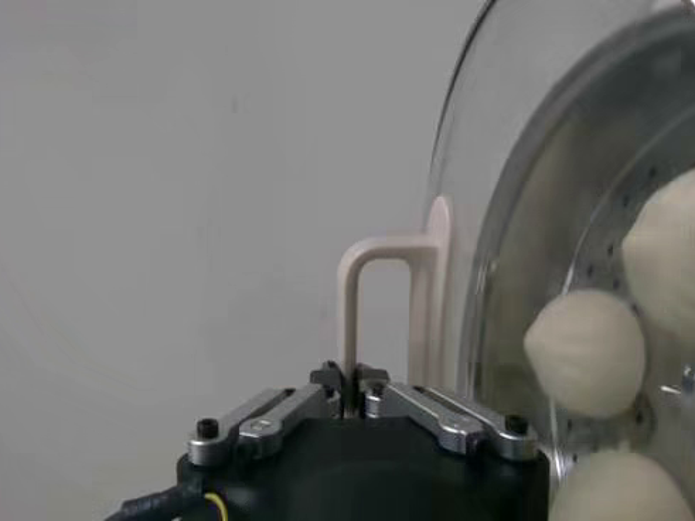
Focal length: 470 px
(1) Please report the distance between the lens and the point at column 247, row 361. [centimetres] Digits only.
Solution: 56.5
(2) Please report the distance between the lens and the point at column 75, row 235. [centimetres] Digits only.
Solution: 56.7
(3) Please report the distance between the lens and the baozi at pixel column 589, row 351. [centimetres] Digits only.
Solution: 26.9
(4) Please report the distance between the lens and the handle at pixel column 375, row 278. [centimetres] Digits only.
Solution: 56.1
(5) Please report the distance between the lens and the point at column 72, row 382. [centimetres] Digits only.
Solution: 58.5
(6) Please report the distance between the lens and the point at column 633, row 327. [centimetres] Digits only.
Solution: 26.9
